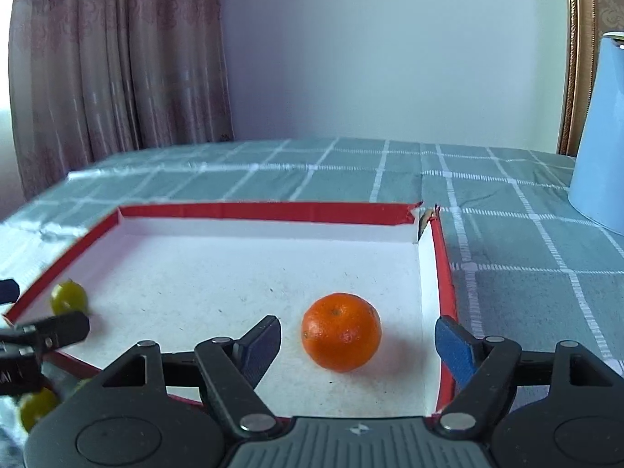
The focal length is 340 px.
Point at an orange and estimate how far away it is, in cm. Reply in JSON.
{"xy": [340, 328], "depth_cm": 16.9}
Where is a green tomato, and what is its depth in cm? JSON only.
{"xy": [69, 297], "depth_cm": 18.3}
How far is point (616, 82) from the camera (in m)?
0.265
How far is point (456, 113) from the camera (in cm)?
97.4
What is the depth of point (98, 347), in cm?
18.0
